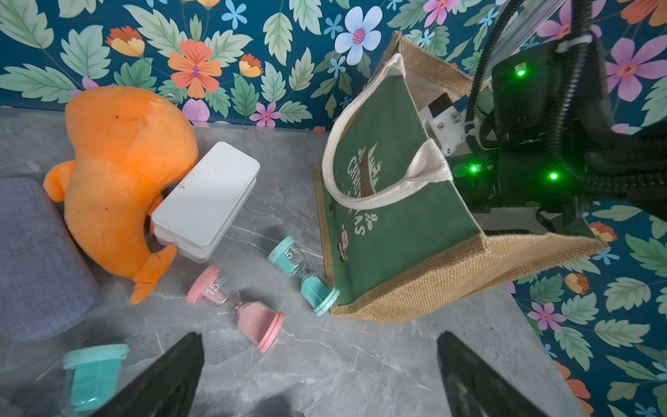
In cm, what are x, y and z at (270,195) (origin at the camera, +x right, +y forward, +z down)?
(-10.3, 38.7, -1.9)

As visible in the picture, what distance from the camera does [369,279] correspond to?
0.943 feet

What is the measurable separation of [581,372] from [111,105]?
900mm

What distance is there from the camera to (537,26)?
1.601 feet

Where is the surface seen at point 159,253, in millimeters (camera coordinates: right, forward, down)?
(-190, 254, 46)

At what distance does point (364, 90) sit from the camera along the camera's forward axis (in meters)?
0.269

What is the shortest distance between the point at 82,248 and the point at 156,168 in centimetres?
9.9

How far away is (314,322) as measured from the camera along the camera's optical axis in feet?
1.056

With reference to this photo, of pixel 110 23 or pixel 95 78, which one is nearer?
pixel 110 23

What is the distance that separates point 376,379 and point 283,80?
0.451m

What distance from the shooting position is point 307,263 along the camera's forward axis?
36.0 cm

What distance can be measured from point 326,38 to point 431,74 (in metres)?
0.175

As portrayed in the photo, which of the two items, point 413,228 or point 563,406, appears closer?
point 413,228

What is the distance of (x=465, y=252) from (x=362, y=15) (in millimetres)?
366

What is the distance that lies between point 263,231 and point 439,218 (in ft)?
0.805

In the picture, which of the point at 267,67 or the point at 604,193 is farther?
the point at 267,67

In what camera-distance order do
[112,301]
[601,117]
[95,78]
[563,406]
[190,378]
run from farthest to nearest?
[563,406]
[95,78]
[112,301]
[601,117]
[190,378]

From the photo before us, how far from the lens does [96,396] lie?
18.9 cm

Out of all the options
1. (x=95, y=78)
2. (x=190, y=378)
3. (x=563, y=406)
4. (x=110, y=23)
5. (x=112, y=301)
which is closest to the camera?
(x=190, y=378)

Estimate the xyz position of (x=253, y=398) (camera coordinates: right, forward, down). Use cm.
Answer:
(-8.6, 25.3, 19.0)

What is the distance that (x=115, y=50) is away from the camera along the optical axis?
0.288 metres

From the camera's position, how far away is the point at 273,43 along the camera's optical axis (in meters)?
0.354

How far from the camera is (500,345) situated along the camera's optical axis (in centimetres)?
45.5
